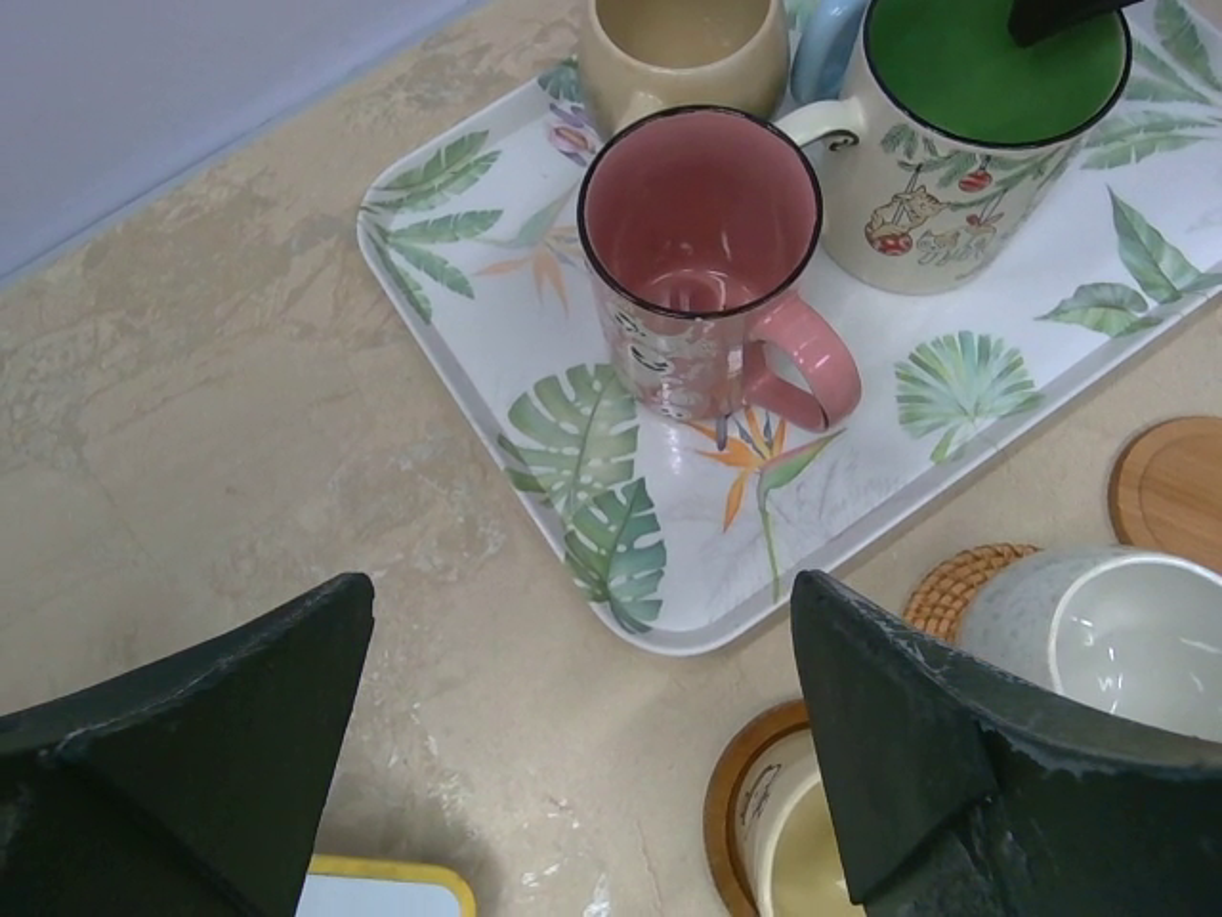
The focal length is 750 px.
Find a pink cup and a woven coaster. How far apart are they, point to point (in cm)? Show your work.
Pink cup: at (701, 201), depth ≈ 29.8 cm
Woven coaster: at (936, 610), depth ≈ 33.7 cm
Offset in the image plane ≈ 20.5 cm
Depth offset = 33.7 − 29.8 = 3.9 cm
Distance = √(offset in the image plane² + depth offset²) = √(20.5² + 3.9²) = 20.9 cm
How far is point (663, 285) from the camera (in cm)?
33.3
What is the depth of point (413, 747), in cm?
33.8
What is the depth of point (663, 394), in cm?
33.0
